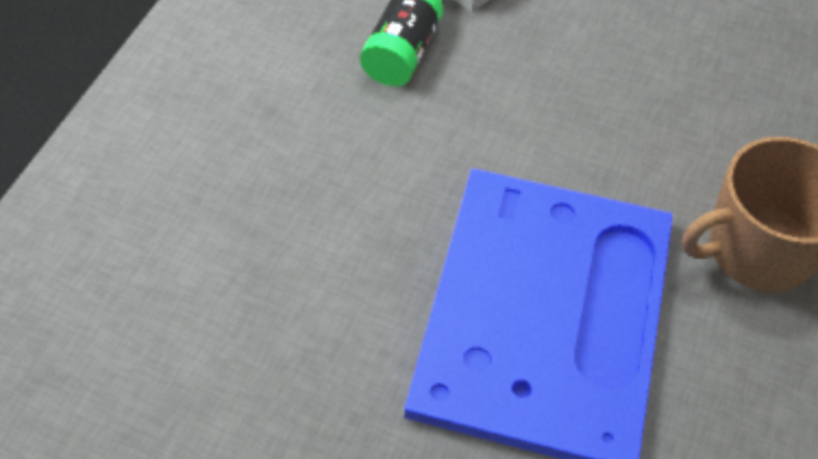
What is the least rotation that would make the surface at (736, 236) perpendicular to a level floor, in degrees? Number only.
4
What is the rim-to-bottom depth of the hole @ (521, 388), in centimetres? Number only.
1.0
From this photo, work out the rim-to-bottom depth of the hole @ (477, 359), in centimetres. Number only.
0.4
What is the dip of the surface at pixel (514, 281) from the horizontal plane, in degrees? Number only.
0
